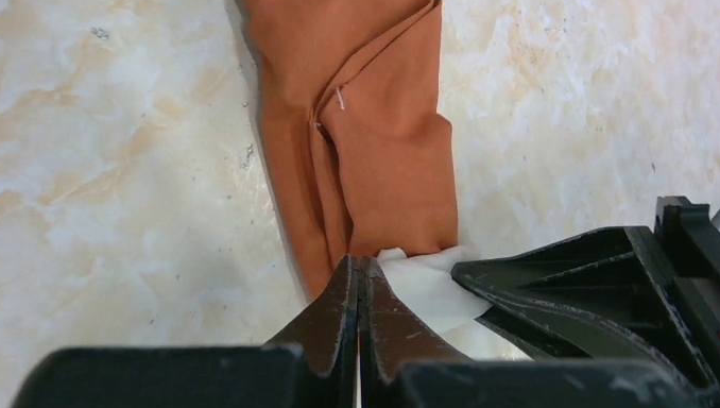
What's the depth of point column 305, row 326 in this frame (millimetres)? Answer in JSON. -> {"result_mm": 89}
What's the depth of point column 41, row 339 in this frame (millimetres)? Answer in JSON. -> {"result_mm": 151}
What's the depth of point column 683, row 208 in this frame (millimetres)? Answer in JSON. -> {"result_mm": 180}
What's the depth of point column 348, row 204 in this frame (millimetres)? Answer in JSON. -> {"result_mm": 200}
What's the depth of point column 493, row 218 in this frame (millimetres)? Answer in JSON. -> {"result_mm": 269}
